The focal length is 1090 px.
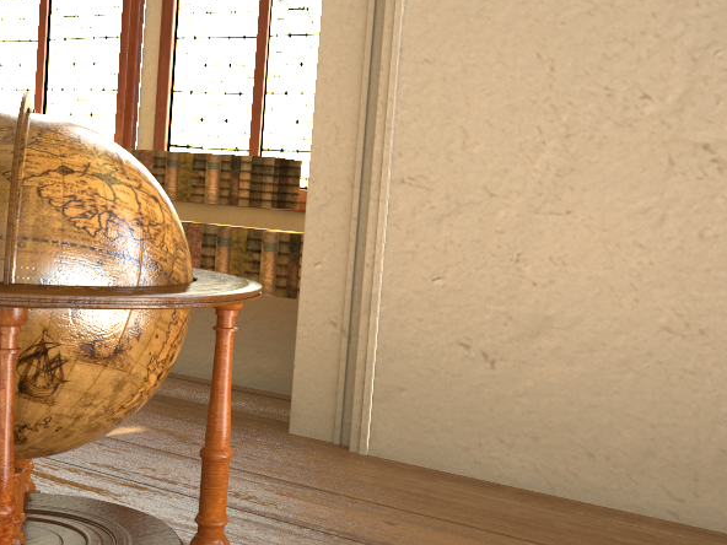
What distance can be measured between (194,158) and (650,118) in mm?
2745

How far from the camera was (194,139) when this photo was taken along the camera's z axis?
707 centimetres

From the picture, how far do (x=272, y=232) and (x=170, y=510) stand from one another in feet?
7.26

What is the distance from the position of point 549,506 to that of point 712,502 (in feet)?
2.16

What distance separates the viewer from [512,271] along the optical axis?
492cm

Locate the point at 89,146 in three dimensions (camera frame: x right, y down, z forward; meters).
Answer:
(-0.68, -0.31, 2.68)

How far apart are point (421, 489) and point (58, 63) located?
4513 mm

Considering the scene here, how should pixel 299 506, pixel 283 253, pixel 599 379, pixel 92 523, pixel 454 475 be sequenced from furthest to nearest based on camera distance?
pixel 283 253 > pixel 454 475 > pixel 599 379 > pixel 299 506 > pixel 92 523

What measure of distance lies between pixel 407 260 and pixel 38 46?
3.86m

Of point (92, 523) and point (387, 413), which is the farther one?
point (387, 413)

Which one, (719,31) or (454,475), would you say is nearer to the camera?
(719,31)

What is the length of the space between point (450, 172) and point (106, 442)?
6.75ft

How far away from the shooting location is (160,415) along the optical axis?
19.1 ft

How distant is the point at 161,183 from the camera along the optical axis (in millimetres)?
6407

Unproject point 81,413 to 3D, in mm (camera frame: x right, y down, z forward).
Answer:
(-683, 341, 2610)

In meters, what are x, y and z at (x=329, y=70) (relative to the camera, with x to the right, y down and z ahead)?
(-0.17, -1.02, 5.50)

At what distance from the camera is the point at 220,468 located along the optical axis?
3.00 metres

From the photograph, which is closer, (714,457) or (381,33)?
(714,457)

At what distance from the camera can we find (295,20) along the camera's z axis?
21.9 ft

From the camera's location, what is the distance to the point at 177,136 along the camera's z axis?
7.15m

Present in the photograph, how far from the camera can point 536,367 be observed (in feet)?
16.0

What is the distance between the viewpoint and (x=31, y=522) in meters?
3.09

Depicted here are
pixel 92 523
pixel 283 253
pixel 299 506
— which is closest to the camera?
pixel 92 523
